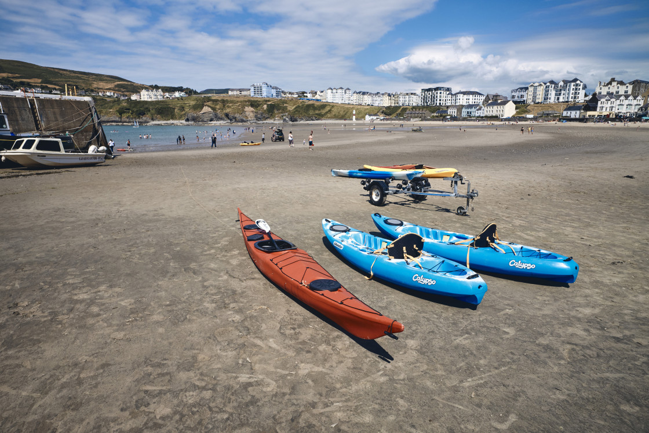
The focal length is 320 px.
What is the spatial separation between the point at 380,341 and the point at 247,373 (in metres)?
2.43

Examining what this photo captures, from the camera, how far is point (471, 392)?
15.4 ft

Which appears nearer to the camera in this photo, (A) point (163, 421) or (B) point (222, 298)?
(A) point (163, 421)

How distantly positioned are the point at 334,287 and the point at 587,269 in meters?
7.07

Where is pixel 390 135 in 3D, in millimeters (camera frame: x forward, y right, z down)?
(61875, 12757, -15623)

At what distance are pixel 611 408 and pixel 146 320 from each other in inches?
305

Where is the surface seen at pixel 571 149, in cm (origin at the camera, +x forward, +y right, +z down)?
(3531, 2736, -744)

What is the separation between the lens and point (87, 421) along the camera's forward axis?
4184 mm

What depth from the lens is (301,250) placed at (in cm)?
820

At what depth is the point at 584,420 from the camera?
4.26m

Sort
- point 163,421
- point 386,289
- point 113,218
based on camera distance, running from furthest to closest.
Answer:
point 113,218
point 386,289
point 163,421

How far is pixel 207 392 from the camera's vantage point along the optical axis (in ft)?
15.3

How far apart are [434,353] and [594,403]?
7.16 ft

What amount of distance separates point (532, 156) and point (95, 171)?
3791cm

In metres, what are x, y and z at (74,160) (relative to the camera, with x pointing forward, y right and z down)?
(25.38, -19.89, -4.43)

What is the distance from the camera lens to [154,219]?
1225cm

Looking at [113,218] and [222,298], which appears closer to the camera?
[222,298]

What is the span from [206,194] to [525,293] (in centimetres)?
1418

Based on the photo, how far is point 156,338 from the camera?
228 inches

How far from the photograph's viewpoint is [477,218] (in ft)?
41.2

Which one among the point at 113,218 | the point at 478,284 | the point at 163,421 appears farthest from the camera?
the point at 113,218

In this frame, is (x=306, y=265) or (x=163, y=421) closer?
(x=163, y=421)

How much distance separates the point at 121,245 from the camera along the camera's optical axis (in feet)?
32.3
